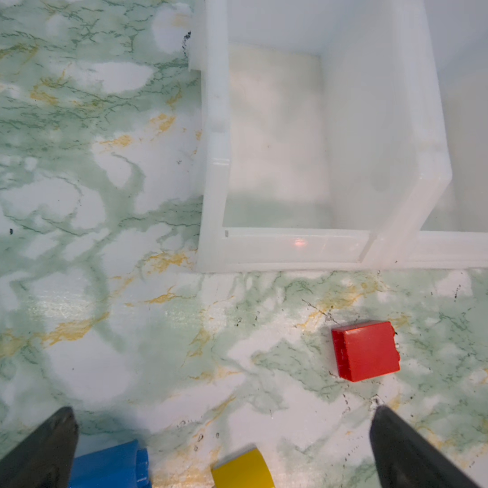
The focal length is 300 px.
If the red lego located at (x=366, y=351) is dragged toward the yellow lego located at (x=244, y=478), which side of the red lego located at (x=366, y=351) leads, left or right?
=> left
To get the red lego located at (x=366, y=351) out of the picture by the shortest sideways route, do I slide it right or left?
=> right
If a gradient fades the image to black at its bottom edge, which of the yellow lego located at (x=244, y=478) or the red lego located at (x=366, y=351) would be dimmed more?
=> the yellow lego
